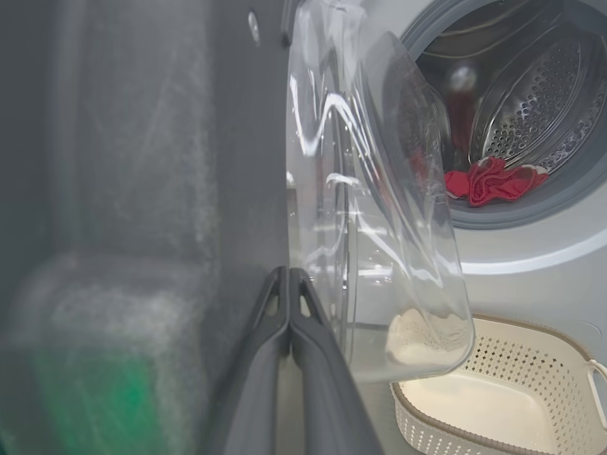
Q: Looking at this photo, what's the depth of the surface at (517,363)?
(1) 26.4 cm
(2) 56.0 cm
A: 2
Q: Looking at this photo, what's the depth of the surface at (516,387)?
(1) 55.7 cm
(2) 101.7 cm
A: 1
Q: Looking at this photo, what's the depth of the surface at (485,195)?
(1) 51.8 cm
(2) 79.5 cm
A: 1
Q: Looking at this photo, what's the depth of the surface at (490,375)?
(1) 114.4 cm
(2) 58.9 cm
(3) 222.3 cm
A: 2
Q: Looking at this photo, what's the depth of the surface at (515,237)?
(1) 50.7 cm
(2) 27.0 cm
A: 1
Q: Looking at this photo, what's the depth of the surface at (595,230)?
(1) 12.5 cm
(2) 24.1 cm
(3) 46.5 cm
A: 3
